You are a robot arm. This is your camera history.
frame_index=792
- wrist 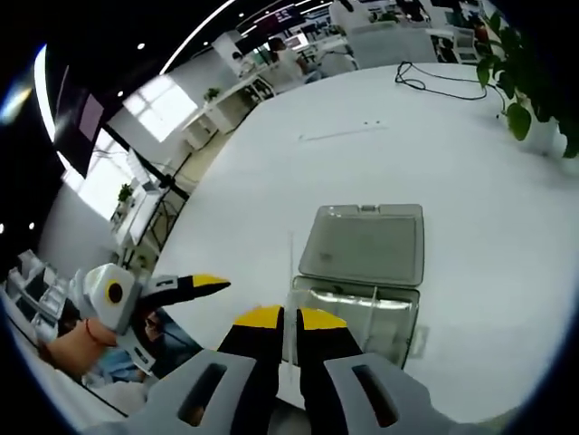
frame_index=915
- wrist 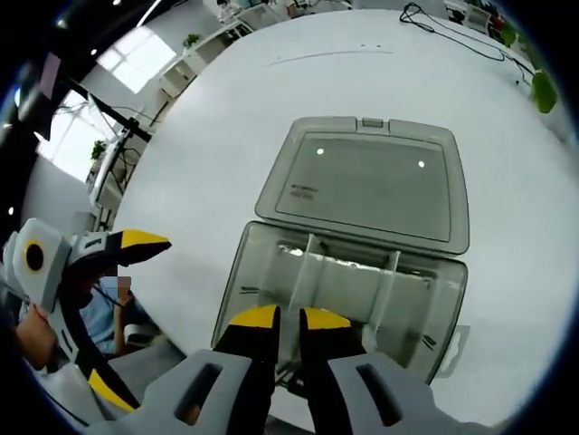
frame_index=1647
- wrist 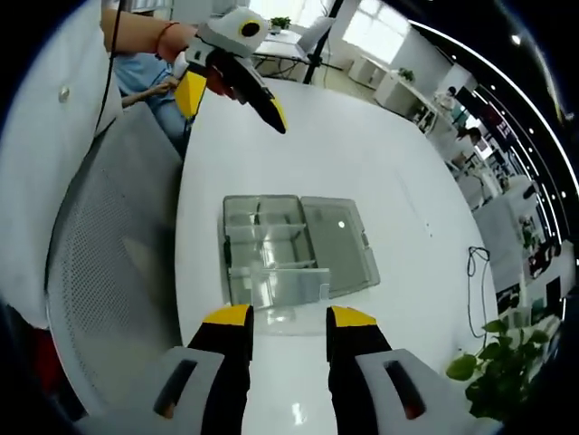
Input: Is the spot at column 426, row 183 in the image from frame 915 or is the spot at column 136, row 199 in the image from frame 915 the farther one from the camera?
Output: the spot at column 136, row 199 in the image from frame 915
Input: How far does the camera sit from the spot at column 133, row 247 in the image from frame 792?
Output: 73.7 inches
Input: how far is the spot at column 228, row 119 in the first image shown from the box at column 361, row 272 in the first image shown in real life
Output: 155.8 inches
